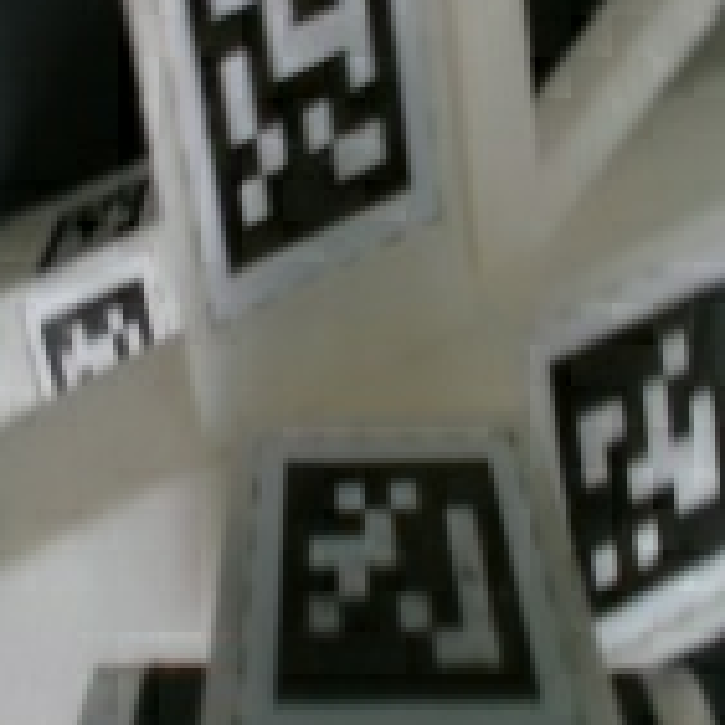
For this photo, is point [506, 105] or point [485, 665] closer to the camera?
Point [485, 665].
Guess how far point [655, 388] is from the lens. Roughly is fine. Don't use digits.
Four inches.
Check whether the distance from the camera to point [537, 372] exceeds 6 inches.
No.
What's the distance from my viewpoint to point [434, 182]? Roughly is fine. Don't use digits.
Four inches.
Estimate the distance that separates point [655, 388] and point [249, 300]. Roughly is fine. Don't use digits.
Two inches.
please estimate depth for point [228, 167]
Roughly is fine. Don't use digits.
Three inches.
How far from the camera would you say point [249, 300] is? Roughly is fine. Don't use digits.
Four inches.
